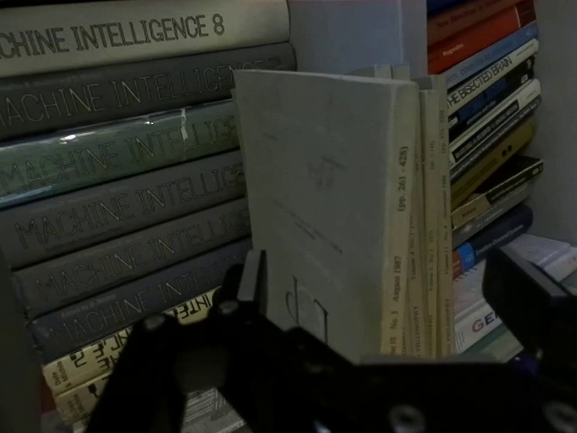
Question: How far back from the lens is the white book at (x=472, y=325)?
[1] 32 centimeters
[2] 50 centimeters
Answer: 2

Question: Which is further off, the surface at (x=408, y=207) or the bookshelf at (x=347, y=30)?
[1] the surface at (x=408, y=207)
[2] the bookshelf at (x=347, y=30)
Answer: 2

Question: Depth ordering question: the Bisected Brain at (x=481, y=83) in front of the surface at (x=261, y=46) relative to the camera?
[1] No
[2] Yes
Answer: 1

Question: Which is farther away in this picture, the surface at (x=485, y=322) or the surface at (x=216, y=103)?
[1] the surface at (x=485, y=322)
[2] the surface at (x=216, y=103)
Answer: 1

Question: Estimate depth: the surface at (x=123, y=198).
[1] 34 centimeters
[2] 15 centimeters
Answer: 1

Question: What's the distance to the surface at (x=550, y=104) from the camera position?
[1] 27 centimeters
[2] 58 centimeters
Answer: 2

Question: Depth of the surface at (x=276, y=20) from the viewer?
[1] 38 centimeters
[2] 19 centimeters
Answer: 1

